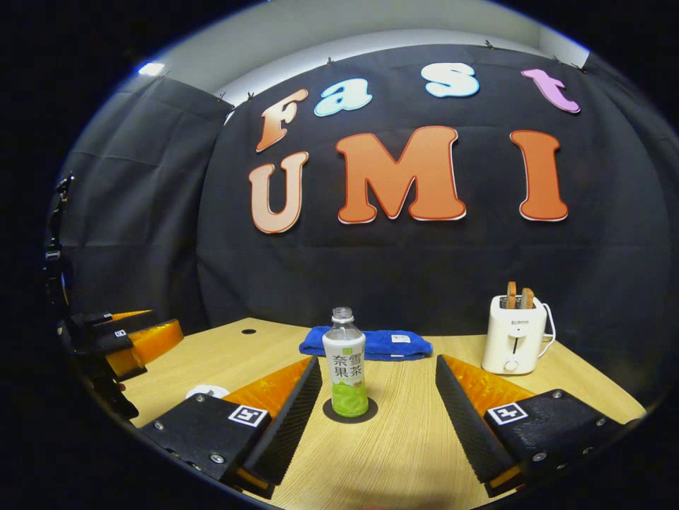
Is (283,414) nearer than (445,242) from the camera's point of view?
Yes

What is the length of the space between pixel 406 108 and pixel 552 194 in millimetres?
541

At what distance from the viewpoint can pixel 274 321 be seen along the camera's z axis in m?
0.80

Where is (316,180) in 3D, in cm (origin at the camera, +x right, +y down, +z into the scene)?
(-8.1, -27.5, 70.6)

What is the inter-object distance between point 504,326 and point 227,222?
985 mm

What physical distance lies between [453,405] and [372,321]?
0.59m

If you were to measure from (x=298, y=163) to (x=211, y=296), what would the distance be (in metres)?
0.68

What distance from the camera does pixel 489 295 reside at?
0.50m

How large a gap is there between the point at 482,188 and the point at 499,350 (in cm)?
45.5

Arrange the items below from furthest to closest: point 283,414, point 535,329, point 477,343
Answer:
point 477,343 > point 535,329 > point 283,414

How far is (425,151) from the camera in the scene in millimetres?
551

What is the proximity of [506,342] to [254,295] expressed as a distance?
83.0cm

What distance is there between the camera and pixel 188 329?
771 mm

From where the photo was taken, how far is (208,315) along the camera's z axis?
0.84m

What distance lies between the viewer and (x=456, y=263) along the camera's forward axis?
1.770ft

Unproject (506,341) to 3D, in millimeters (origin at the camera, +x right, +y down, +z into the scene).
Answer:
(312, 188, 316)

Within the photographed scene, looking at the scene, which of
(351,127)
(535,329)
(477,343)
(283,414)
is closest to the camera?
(283,414)

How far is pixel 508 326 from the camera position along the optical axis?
31.9 cm

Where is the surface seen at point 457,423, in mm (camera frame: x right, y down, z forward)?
(54, 96, 71)

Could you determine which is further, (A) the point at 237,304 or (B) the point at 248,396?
(A) the point at 237,304

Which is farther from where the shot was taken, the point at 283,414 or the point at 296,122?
the point at 296,122

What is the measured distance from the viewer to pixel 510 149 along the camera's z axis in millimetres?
432

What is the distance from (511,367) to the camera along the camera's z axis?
0.965ft
